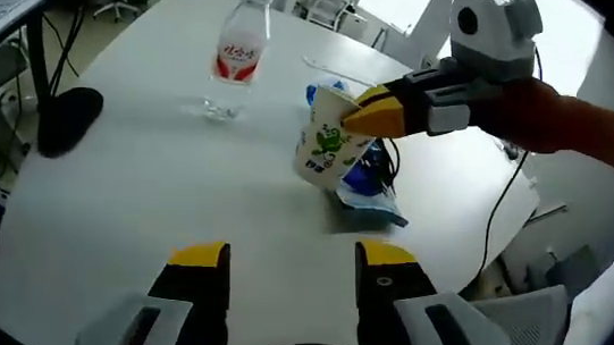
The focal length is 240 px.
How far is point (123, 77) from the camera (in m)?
0.277
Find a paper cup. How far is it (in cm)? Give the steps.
Pixel: (327, 150)
Endpoints: (304, 129), (365, 151)
Size in the image = √((365 - 304)² + (151 - 129)²) = 65 px
Actual size ≈ 5.6 cm
Depth = focal length · actual size / size in the image = 240 · 5.6 / 65 = 20.7 cm
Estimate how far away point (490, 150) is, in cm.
93.9
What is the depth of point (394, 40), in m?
1.570
